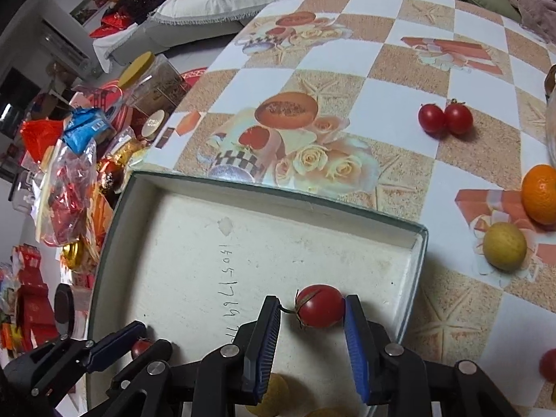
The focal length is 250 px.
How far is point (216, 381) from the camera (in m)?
0.061
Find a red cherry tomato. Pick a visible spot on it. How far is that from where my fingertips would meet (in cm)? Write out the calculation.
Where the fingertips would meet: at (312, 309), depth ≈ 12.9 cm
Red cherry tomato: at (319, 303), depth ≈ 11.2 cm
Forward = object depth − fingertip depth = 11.2 − 12.9 = -1.7 cm
Right of the fingertips ≈ 0.3 cm
Down from the fingertips ≈ -0.8 cm
Total distance = √(forward² + right² + down²) = √((-1.7)² + 0.3² + (-0.8)²) = 1.9 cm
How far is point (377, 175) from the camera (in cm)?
14.4
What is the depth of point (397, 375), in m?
0.066
